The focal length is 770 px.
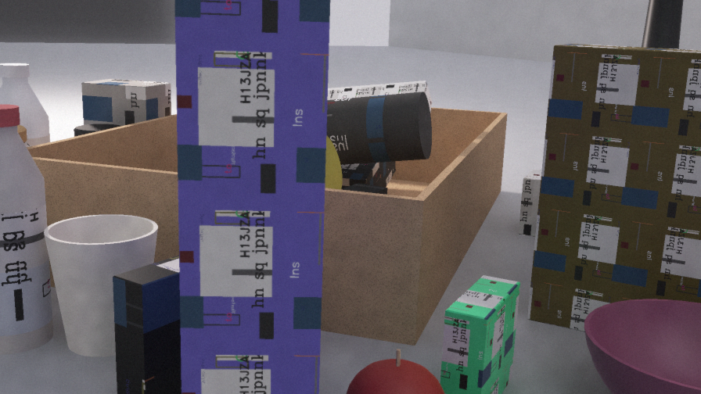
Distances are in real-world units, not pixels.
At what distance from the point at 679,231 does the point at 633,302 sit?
0.250ft

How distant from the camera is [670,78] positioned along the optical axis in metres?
0.583

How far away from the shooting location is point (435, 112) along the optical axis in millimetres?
1168

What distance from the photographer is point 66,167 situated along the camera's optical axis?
26.67 inches

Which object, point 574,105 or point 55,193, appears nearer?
point 574,105

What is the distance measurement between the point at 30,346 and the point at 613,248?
466 millimetres

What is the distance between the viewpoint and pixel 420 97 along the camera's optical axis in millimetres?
842

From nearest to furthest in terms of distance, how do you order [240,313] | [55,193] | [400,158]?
1. [240,313]
2. [55,193]
3. [400,158]

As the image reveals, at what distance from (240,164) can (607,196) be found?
41.7cm

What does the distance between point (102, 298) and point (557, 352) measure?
1.158 feet

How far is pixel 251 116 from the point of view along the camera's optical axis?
28.5cm

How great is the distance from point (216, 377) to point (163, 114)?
0.726m

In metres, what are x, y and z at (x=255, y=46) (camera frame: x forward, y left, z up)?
(0.279, 0.035, 0.055)

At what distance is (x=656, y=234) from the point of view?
0.610m

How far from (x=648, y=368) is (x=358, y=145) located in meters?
0.401

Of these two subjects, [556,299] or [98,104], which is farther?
[98,104]

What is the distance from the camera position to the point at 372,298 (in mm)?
616

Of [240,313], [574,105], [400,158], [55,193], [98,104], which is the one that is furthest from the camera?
[98,104]

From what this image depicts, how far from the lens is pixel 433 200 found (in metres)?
0.624

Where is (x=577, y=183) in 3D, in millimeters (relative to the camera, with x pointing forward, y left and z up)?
(631, -187, 11)

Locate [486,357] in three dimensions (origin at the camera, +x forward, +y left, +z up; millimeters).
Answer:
(486, -86, -102)

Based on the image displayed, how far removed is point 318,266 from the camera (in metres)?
0.300
